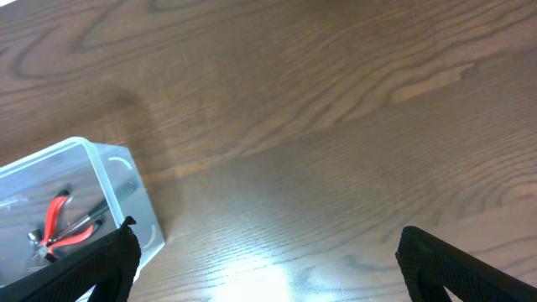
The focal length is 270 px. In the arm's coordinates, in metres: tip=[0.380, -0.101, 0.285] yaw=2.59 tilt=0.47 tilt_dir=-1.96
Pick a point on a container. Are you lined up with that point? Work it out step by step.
Container: at (103, 185)
Where the gripper would land: (283, 180)
Gap right in the image: about -0.206 m
Gap up in the image: about -0.002 m
Image right, in the arm's axes = (cos(yaw), sin(yaw)) = (cos(2.59), sin(2.59)) = (-0.852, 0.524)
Image up, in the arm's axes = (-sin(yaw), cos(yaw)) = (-0.524, -0.852)
Move = gap right * image right + gap up * image up = -0.206 * (-0.852, 0.524) + (-0.002) * (-0.524, -0.852) = (0.177, -0.106) m
New position = tip + move = (0.380, -0.101) + (0.177, -0.106) = (0.557, -0.207) m
Distance to move = sqrt(0.177^2 + (-0.106)^2) = 0.206 m
Lined up (within 0.02 m)? 0.206 >= 0.02, so no
